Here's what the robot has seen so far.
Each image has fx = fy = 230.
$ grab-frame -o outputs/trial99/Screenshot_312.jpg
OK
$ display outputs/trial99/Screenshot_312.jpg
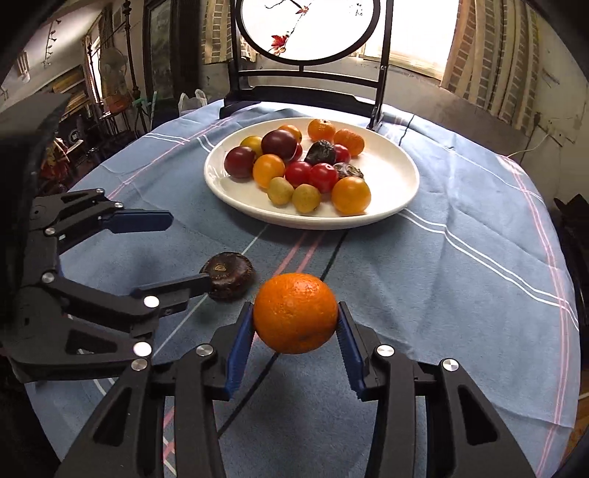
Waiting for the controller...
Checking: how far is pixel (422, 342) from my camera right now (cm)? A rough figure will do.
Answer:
about 14 centimeters
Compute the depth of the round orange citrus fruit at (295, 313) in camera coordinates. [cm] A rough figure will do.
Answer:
about 10 centimeters
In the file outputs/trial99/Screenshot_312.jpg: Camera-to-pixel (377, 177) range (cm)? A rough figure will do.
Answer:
about 26 centimeters
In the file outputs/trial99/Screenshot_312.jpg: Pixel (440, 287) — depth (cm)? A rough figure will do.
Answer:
about 17 centimeters
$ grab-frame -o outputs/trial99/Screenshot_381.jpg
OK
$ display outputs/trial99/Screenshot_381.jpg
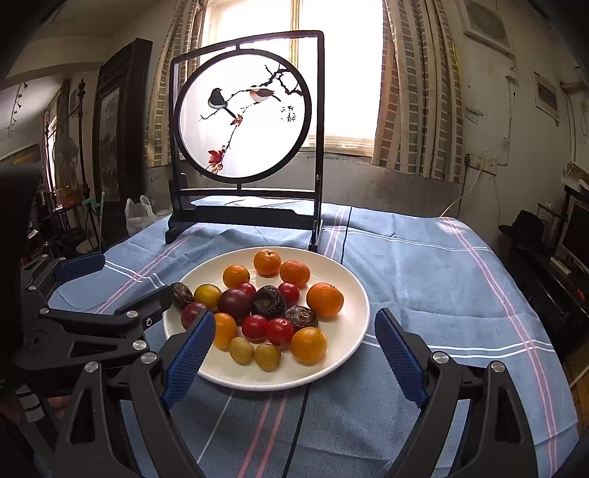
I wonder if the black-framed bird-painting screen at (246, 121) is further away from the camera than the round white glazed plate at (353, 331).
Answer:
yes
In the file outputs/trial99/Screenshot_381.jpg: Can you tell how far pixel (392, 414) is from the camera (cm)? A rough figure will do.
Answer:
about 16 centimeters
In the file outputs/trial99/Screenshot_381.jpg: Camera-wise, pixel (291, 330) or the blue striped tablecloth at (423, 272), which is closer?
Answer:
pixel (291, 330)
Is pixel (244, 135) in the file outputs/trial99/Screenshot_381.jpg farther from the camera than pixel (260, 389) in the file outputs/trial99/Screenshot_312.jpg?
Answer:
yes
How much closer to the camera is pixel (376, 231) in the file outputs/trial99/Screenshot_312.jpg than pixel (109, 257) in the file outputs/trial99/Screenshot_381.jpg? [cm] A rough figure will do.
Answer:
17 centimeters
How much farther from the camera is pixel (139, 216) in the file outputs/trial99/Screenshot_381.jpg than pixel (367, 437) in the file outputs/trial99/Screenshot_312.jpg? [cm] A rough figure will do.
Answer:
98 centimeters
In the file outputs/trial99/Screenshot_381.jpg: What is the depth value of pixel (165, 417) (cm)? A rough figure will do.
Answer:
about 4 centimeters
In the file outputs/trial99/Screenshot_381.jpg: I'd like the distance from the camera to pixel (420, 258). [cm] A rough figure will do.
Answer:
about 41 centimeters
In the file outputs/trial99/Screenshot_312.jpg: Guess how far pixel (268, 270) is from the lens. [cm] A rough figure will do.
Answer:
about 18 centimeters
